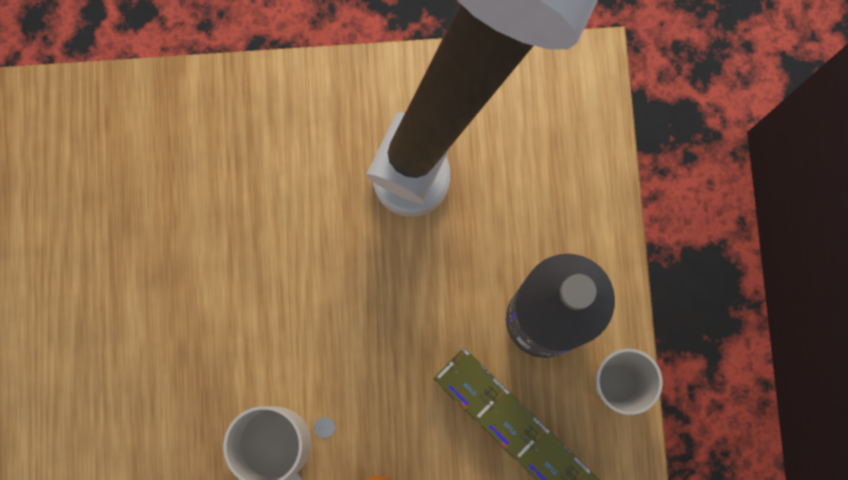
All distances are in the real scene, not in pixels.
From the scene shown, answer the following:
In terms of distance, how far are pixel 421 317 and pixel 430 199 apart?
0.136 metres

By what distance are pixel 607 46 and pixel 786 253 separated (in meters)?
0.647

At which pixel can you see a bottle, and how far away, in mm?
(560,306), 1009 mm

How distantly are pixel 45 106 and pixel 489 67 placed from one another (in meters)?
0.800

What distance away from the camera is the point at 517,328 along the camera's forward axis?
3.836 feet

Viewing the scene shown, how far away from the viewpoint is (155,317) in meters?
1.294

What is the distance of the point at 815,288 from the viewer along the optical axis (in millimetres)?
1687

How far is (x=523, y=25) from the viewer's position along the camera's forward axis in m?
0.569

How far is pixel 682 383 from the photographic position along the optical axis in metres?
1.918

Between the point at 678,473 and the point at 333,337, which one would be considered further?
the point at 678,473

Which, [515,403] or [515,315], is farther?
[515,403]

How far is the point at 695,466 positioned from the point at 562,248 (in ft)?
2.497

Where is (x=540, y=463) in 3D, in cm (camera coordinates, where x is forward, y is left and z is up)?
(122.5, -12.6, -24.3)

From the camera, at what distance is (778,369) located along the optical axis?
189.2cm

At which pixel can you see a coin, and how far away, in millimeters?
(324, 427), 1272 millimeters

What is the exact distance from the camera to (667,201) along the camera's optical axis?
196.5 cm

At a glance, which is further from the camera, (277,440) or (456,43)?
(277,440)

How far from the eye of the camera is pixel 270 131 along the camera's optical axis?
1326 mm

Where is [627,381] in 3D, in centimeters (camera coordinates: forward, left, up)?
(127.6, -23.0, -16.0)
